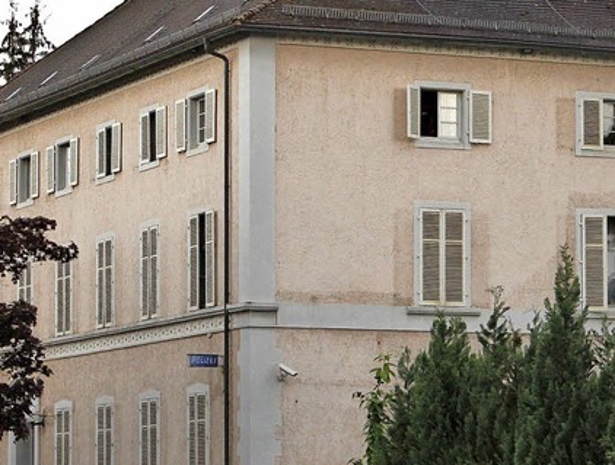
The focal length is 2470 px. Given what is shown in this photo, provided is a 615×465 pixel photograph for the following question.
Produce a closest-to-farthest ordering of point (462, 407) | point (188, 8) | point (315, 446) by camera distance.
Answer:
point (462, 407)
point (315, 446)
point (188, 8)

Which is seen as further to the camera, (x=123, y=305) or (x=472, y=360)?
(x=123, y=305)

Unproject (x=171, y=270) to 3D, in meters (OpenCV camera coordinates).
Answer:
(-2.71, 0.75, 49.19)

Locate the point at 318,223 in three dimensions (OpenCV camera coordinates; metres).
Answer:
(0.20, -0.16, 46.03)

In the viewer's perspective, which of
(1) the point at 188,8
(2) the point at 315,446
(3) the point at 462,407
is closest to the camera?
(3) the point at 462,407

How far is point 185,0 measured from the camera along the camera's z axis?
55647 millimetres

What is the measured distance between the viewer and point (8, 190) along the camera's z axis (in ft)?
194

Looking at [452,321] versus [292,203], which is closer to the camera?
[452,321]

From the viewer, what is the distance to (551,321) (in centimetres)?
1604

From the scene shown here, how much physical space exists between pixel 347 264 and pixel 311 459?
12.2ft

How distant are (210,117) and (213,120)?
15 centimetres

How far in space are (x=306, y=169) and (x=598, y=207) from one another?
20.3ft

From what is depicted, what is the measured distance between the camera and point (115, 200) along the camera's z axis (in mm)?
52441

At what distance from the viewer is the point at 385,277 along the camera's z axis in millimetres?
46309

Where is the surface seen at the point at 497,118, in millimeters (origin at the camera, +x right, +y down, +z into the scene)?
(3673, -2195, 47611)

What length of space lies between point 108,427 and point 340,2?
11079 mm

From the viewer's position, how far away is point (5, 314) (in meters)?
43.1

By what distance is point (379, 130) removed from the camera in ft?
153

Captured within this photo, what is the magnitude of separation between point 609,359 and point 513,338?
4.70ft

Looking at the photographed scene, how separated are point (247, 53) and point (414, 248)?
4.87 metres

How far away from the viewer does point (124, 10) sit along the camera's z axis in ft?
204

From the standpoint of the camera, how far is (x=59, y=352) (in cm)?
5535

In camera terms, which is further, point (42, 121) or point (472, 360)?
point (42, 121)
